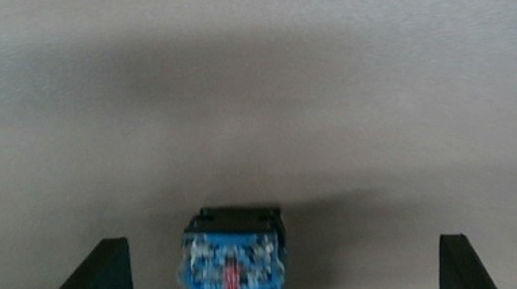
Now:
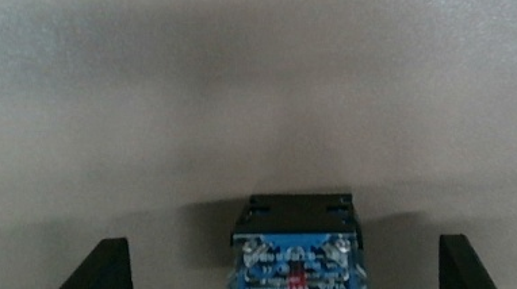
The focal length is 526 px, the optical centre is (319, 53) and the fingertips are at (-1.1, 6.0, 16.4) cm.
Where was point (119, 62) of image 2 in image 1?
[101, 100]
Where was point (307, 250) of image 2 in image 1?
[239, 247]
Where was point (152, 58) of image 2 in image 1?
[128, 96]
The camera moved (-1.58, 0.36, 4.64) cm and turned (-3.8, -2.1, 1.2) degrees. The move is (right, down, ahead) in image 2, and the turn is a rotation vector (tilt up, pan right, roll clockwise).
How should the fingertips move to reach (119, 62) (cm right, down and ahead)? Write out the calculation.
In image 1: (101, 100)
Lens distortion: small
With the camera's turn undone = (101, 100) rotated by (3.8, 2.1, -1.2) degrees = (125, 69)
Disparity in y = 69 - 62 = 7 px, too small to triangulate
Estimated depth ~ 16.1 cm
Right of the camera = (x - centre x) * depth / focal length = (119 - 319) * 16.1 / 526 = -6.1 cm
Down from the camera = (y - centre y) * depth / focal length = (62 - 53) * 16.1 / 526 = 0.3 cm
Offset = (right, down, depth) - fingertips = (-6.1, 0.3, 16.1) - (-1.1, 6.0, 16.4) = (-5.0, -5.7, -0.3) cm
Between the fingers? no
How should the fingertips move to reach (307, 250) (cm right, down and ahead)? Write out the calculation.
In image 1: (239, 247)
Lens distortion: small
With the camera's turn undone = (239, 247) rotated by (3.8, 2.1, -1.2) degrees = (264, 209)
Disparity in x = 264 - 307 = -43 px
Pixels from centre = 264 - 319 = -55 px
Depth = (focal length * move right - pixels from centre * move ahead) / disparity = (526 * (-1.58) - (-55) * 4.64) / (-43) = (-831.08 - (-255.2)) / (-43) = -575.88 / (-43) = 13.4 cm
Right of the camera = (x - centre x) * depth / focal length = (307 - 319) * 13.4 / 526 = -0.3 cm
Down from the camera = (y - centre y) * depth / focal length = (250 - 53) * 13.4 / 526 = 5.0 cm
Offset = (right, down, depth) - fingertips = (-0.3, 5.0, 13.4) - (-1.1, 6.0, 16.4) = (0.8, -1.0, -3.0) cm
Between the fingers? maybe
